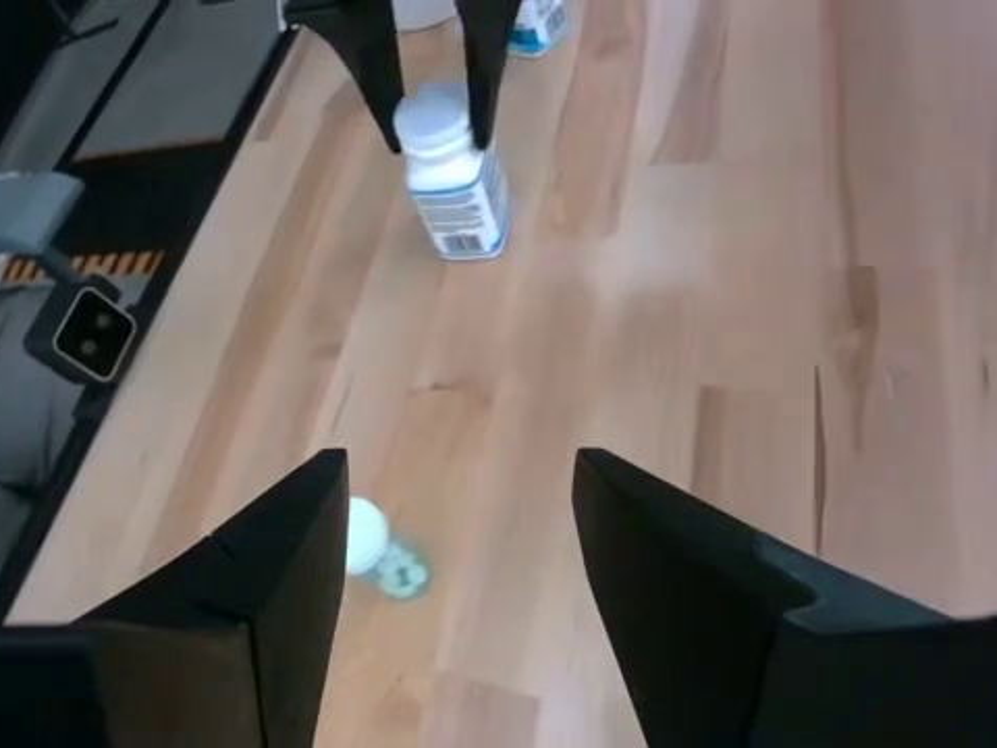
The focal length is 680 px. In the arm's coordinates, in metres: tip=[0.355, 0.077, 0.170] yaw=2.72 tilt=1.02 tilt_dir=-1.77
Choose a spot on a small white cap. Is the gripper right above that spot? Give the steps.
Small white cap: pixel (368, 526)
Where the gripper would land: (607, 688)
Error right in the picture ≈ -0.068 m
Error up in the picture ≈ 0.046 m
Picture right, in the arm's axes = (cos(yaw), sin(yaw)) = (cos(2.72), sin(2.72)) = (-0.912, 0.409)
Picture up, in the arm's axes = (-sin(yaw), cos(yaw)) = (-0.409, -0.912)
Move = error right * picture right + error up * picture up = -0.068 * (-0.912, 0.409) + 0.046 * (-0.409, -0.912) = (0.043, -0.070) m
Target = tip + move = (0.355, 0.077) + (0.043, -0.070) = (0.398, 0.007) m
Length of the move = sqrt(0.043^2 + (-0.070)^2) = 0.082 m
Lined up (within 0.02 m)? 0.082 >= 0.02, so no
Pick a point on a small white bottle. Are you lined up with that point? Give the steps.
Small white bottle: pixel (455, 177)
Where the gripper would land: (607, 688)
Error right in the picture ≈ -0.027 m
Error up in the picture ≈ 0.207 m
Picture right, in the arm's axes = (cos(yaw), sin(yaw)) = (cos(2.72), sin(2.72)) = (-0.912, 0.409)
Picture up, in the arm's axes = (-sin(yaw), cos(yaw)) = (-0.409, -0.912)
Move = error right * picture right + error up * picture up = -0.027 * (-0.912, 0.409) + 0.207 * (-0.409, -0.912) = (-0.060, -0.200) m
Target = tip + move = (0.355, 0.077) + (-0.060, -0.200) = (0.295, -0.123) m
Length of the move = sqrt((-0.060)^2 + (-0.200)^2) = 0.209 m
Lined up (within 0.02 m)? 0.209 >= 0.02, so no
